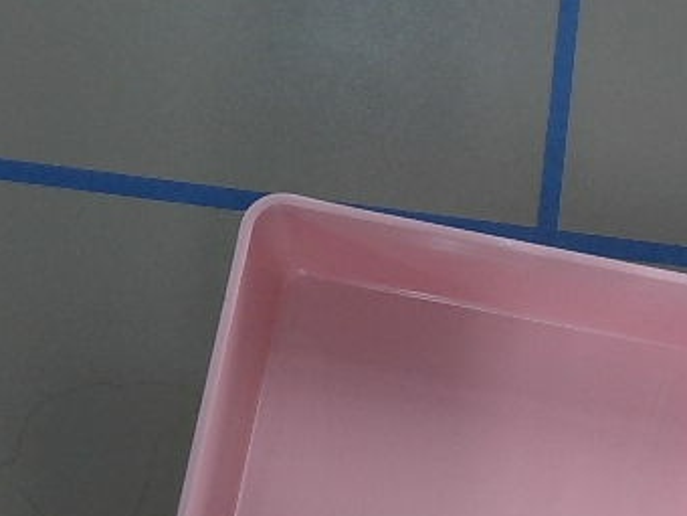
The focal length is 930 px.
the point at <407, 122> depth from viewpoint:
460 mm
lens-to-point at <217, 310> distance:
442 mm
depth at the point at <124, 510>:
425 mm
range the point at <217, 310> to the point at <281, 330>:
32 mm
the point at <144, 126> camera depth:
458 mm
